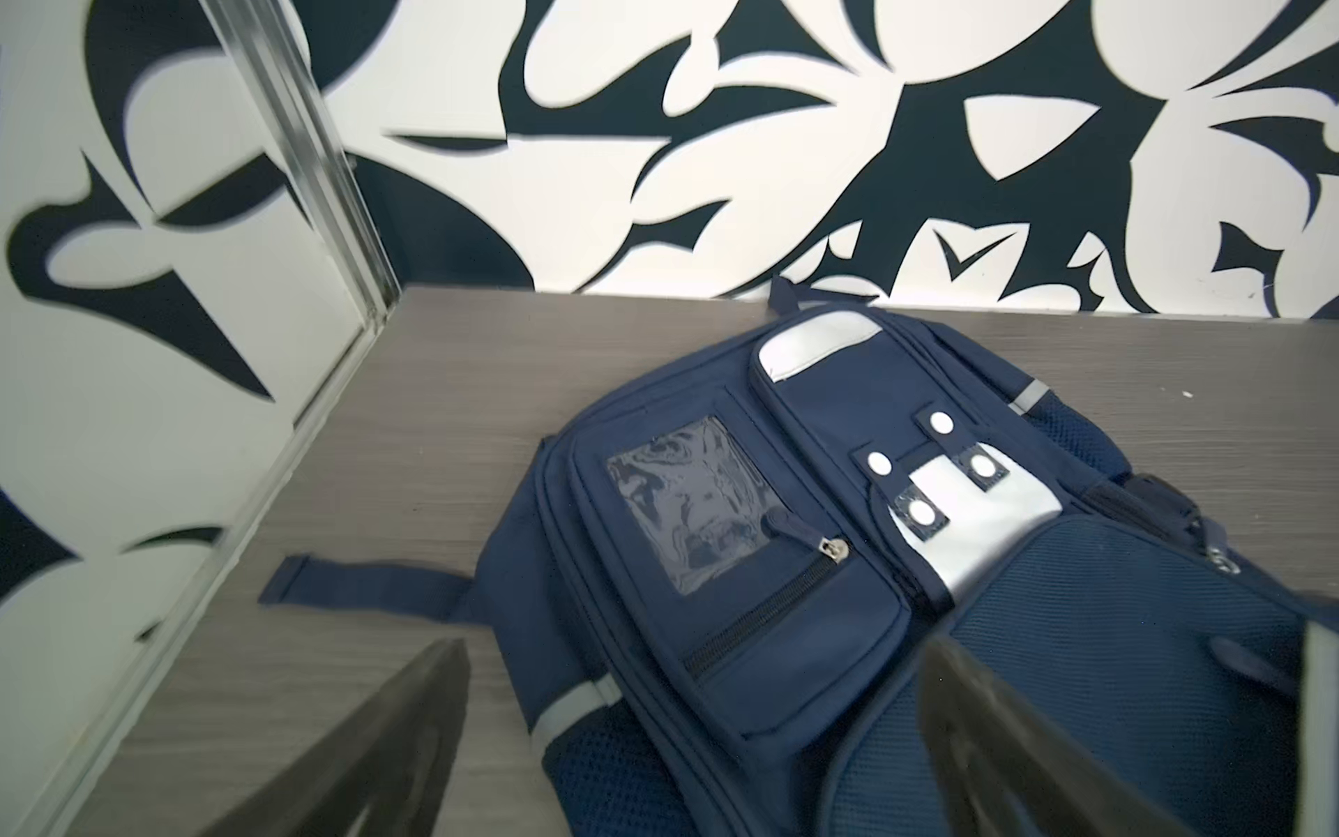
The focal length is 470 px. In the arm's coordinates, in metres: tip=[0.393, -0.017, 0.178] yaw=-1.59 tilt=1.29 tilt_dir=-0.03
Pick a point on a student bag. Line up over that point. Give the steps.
Student bag: at (869, 579)
Spot straight below the gripper: (665, 794)
Offset right in the image ≈ 0.097 m
Offset up in the image ≈ 0.077 m
Image right, in the arm's axes = (cos(yaw), sin(yaw)) = (cos(-1.59), sin(-1.59)) = (-0.019, -1.000)
Image up, in the arm's axes = (-sin(yaw), cos(yaw)) = (1.000, -0.019)
Move = offset right · image right + offset up · image up = 0.097 · (-0.019, -1.000) + 0.077 · (1.000, -0.019) = (0.075, -0.098) m
New position = tip + move = (0.393, -0.017) + (0.075, -0.098) = (0.468, -0.115) m
Distance to move = √(0.075² + (-0.098)²) = 0.123 m
Lined up to begin with (within 0.02 m)? 0.123 ≥ 0.02, so no
